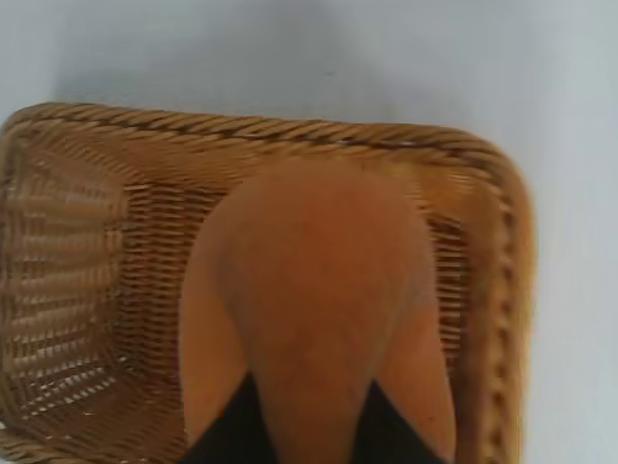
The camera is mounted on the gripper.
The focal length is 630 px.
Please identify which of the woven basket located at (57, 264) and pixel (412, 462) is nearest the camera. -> Pixel (412, 462)
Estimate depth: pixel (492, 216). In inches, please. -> Approximately 9.1 inches
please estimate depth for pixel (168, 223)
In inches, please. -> Approximately 14.8 inches
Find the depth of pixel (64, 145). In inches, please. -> Approximately 13.5 inches
